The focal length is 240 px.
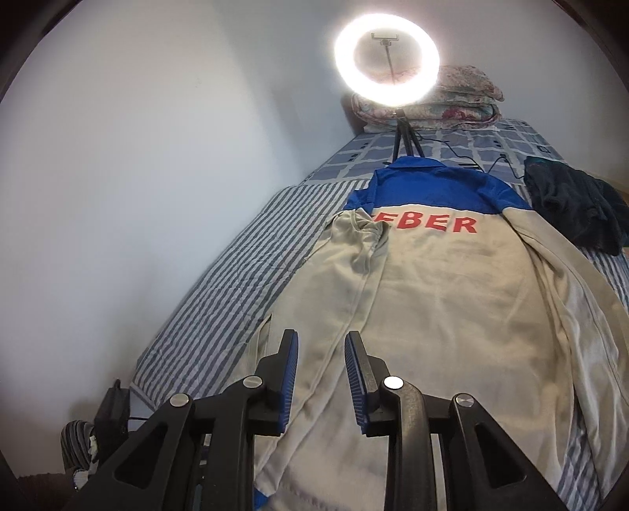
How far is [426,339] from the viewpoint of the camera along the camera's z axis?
0.251 m

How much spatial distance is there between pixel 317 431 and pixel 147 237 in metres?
0.504

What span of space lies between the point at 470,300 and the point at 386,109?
104.0cm

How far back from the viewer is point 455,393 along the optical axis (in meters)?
0.192

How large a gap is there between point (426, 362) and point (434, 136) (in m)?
0.963

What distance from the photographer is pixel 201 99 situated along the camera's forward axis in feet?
1.513

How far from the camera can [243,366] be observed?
0.309 m

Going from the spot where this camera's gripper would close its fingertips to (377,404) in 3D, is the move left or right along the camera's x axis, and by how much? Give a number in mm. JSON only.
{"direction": "right", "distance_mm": 20}

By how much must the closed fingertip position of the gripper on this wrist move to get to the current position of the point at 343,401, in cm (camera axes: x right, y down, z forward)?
(2.9, 10.2, 10.2)

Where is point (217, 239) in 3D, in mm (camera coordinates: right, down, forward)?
(-261, -85, 610)

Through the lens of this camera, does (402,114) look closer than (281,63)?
Yes

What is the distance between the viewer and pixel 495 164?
0.532 m

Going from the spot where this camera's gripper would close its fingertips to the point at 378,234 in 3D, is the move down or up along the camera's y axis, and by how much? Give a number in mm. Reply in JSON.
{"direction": "up", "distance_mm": 98}

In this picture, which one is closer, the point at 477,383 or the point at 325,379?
the point at 477,383

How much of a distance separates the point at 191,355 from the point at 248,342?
0.124 meters

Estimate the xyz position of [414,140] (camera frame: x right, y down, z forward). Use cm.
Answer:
(27.3, -36.0, 56.0)

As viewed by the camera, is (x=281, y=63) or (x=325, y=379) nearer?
(x=325, y=379)

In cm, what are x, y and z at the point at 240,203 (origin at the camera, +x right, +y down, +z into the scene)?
(-21.3, -19.3, 65.0)

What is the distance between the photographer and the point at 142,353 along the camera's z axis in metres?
0.451

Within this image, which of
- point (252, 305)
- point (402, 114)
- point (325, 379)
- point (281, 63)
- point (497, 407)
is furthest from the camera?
point (281, 63)

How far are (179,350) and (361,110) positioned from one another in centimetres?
118.6

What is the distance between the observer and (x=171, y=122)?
42.1cm

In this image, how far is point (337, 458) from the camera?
186 mm

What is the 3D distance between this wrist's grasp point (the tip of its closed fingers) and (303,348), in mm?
174

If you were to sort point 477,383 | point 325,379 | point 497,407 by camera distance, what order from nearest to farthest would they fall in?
point 497,407, point 477,383, point 325,379

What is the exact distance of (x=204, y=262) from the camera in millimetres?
585

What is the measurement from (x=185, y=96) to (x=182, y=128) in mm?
92
